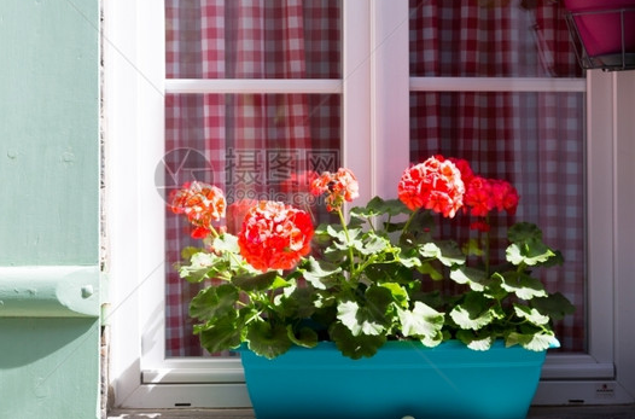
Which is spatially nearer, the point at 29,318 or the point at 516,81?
the point at 29,318

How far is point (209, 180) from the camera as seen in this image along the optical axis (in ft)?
8.25

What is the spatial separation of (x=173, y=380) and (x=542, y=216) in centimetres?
95

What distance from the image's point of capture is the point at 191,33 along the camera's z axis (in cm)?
252

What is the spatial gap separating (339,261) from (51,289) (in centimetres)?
62

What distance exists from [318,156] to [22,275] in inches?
30.4

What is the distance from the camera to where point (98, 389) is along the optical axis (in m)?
2.13

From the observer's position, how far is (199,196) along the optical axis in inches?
90.5

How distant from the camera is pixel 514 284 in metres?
2.36

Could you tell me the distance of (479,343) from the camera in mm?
2258

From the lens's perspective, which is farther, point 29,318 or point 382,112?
point 382,112

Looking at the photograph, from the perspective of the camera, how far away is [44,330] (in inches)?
83.0

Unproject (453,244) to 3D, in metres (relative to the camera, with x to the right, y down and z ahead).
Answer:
(0.30, 0.08, 2.40)

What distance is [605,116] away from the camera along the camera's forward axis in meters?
2.58

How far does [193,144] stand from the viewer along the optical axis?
251 centimetres

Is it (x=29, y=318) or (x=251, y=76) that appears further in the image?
(x=251, y=76)

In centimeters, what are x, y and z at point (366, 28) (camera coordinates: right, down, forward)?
(11, -42, 252)

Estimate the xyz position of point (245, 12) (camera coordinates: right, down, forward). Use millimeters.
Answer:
(-169, -463, 2545)

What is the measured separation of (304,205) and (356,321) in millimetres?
412

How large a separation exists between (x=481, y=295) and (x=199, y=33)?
0.88 meters

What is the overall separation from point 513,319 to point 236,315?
600mm
